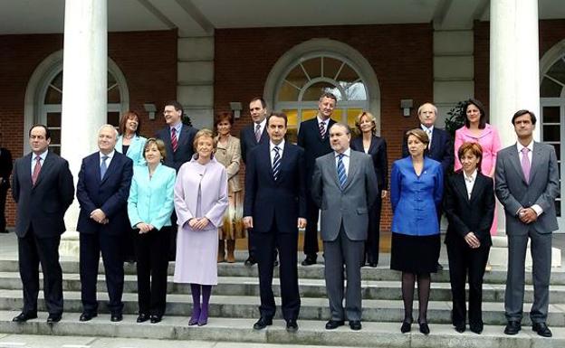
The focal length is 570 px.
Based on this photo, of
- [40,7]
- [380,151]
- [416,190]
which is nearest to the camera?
[416,190]

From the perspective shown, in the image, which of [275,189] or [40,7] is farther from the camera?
[40,7]

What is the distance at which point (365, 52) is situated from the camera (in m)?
12.0

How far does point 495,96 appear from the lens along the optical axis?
22.4 ft

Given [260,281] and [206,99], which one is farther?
[206,99]

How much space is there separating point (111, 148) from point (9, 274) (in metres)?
2.58

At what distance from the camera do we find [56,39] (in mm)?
13070

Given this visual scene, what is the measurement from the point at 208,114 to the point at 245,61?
54.9 inches

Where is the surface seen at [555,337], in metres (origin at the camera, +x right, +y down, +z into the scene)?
(2.39, 1.44, 4.98)

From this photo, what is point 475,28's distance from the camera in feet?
38.0

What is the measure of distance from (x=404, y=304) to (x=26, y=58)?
1122 cm

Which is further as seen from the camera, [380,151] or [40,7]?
[40,7]

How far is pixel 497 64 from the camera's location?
6.80 m

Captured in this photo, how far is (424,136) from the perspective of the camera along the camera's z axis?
4988mm

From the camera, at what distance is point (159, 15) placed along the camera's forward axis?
37.2 feet

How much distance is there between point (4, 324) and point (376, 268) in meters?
3.89

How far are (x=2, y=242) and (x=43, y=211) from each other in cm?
484

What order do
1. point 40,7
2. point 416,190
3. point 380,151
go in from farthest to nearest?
point 40,7 > point 380,151 > point 416,190

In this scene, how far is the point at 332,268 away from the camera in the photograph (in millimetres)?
5145

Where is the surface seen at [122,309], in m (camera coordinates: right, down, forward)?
(-1.61, 1.37, 5.73)

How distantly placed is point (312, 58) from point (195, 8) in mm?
2811

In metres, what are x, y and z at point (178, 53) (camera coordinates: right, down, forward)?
(-2.26, -2.63, 12.39)

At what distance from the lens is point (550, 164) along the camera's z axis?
16.6ft
